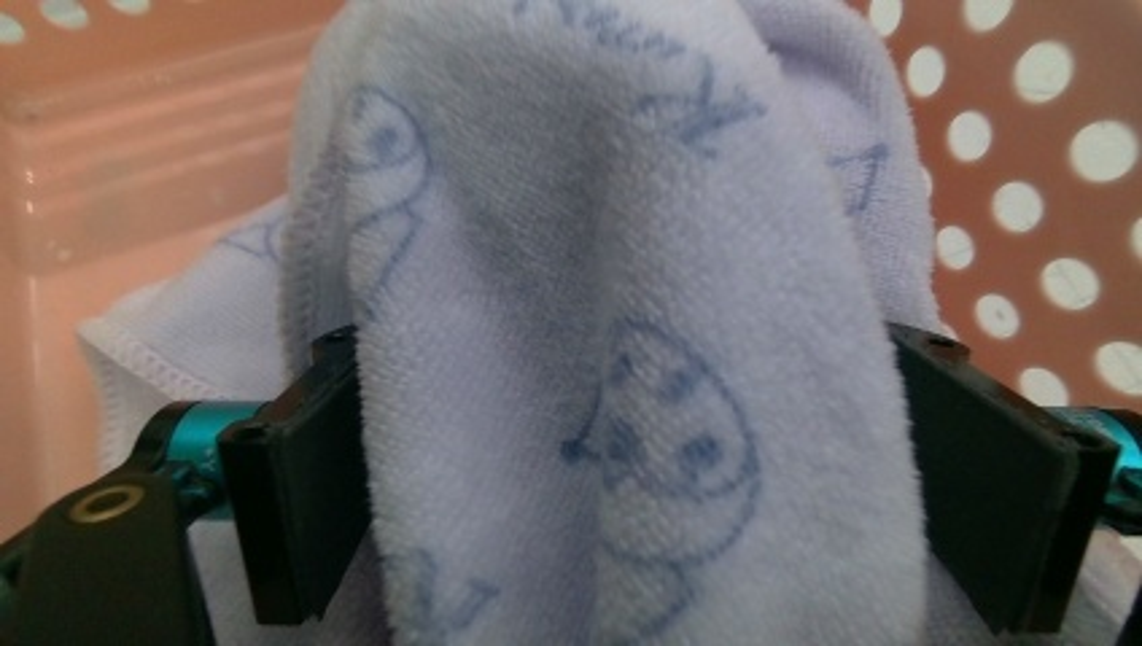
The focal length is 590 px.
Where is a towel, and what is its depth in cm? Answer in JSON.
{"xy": [564, 200], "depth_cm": 6.1}
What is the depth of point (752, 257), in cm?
5.0
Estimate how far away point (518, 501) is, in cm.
6.5
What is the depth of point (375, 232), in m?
0.065
